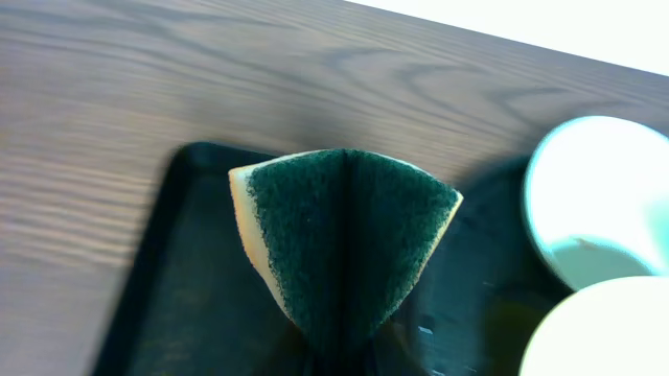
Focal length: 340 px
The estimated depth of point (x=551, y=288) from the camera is 30.6 cm.
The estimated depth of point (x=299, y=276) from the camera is 7.0 cm.
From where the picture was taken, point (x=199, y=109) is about 32.3 cm away.
